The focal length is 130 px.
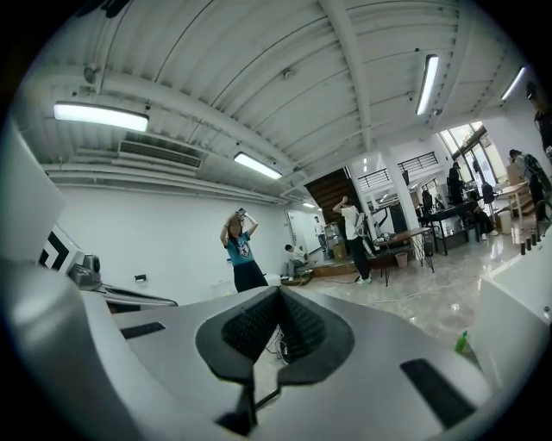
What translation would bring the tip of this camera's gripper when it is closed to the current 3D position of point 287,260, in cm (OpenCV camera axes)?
(26.7, 127.5, 411.1)

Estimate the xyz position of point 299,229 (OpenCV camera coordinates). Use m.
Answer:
(0.830, 0.370, 5.375)

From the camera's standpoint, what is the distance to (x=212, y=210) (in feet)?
8.835

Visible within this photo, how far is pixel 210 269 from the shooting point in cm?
225.4

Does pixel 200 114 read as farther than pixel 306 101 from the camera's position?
No

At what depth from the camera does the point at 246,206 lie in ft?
11.639

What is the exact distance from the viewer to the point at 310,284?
290.1 cm

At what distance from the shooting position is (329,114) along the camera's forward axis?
5.697 feet

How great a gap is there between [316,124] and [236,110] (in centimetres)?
133.3

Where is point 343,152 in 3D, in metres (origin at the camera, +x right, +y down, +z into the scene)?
(1.615, -1.721, 2.888)

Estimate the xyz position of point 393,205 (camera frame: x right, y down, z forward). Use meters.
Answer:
(2.821, -0.380, 2.612)

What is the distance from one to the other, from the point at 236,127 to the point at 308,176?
246.6 cm

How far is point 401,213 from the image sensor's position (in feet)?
8.072

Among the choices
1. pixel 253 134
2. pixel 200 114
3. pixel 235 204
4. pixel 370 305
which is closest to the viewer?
pixel 200 114

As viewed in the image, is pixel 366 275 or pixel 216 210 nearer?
pixel 366 275

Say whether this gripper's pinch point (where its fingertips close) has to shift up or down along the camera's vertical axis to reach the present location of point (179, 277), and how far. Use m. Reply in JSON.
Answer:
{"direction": "down", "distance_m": 0.897}

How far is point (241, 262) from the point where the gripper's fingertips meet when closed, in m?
1.665

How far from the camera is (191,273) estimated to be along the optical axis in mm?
1942

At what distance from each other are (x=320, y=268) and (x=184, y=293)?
309.9cm

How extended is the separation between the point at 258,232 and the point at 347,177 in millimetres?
3095

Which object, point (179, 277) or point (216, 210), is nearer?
point (179, 277)

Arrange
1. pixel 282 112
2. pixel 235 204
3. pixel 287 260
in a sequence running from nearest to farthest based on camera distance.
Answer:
1. pixel 282 112
2. pixel 235 204
3. pixel 287 260

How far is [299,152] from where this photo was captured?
2.601 metres

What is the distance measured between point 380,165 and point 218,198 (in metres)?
4.660

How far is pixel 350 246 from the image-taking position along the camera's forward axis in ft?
7.556

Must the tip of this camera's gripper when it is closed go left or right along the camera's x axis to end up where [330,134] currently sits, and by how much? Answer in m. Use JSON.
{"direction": "right", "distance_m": 1.020}

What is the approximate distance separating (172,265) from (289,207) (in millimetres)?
4413
